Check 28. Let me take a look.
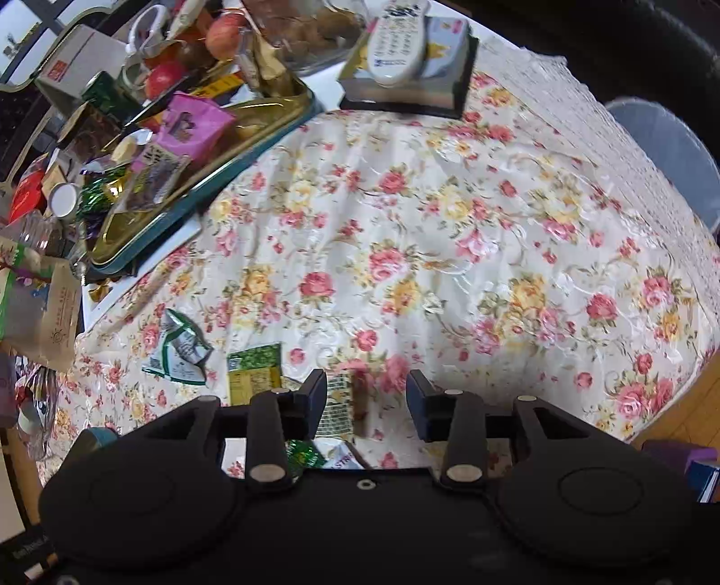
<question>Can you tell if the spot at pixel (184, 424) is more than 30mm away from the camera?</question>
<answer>Yes.</answer>
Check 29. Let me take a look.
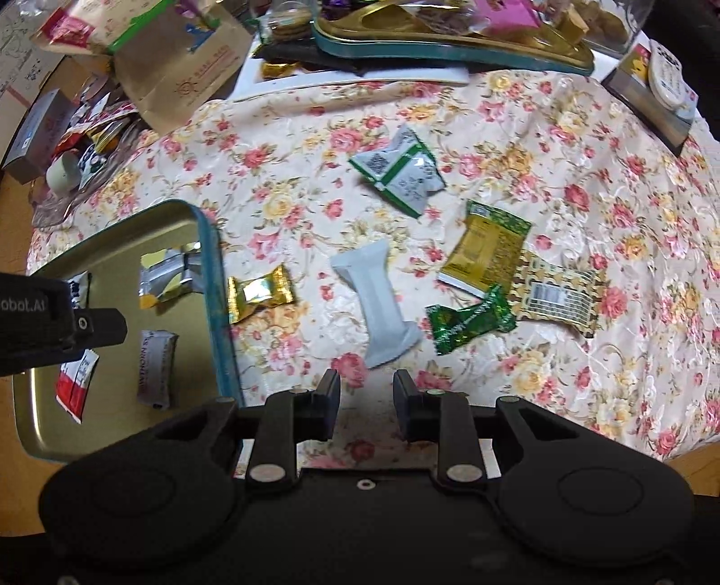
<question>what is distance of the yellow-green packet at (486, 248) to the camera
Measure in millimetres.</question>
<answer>213mm.</answer>
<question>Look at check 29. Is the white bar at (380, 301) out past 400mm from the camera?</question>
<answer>No.</answer>
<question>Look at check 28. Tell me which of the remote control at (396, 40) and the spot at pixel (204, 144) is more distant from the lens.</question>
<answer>The spot at pixel (204, 144).</answer>
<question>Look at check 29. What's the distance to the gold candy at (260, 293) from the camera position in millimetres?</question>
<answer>220mm.</answer>
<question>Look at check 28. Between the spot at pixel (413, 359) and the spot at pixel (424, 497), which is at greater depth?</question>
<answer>The spot at pixel (413, 359).</answer>
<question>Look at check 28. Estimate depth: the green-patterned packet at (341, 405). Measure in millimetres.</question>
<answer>209mm.</answer>
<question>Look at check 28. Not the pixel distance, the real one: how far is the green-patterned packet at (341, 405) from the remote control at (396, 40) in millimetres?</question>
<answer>297mm.</answer>
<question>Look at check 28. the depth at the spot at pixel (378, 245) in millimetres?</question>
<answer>253mm.</answer>
